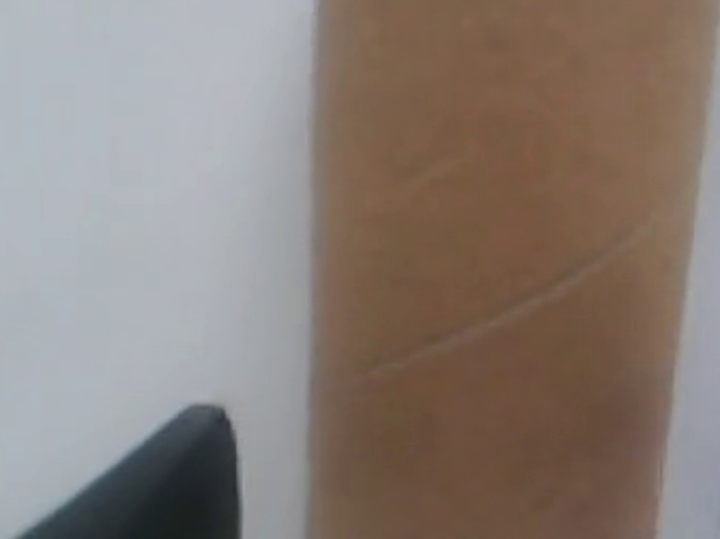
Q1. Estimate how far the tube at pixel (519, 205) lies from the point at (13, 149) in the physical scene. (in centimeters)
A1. 10.7 cm.

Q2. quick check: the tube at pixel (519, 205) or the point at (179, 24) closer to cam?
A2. The tube at pixel (519, 205).

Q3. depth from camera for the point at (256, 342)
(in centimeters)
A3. 18.5 cm.

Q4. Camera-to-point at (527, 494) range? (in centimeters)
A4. 11.9 cm.

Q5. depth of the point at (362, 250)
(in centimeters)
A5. 11.4 cm.

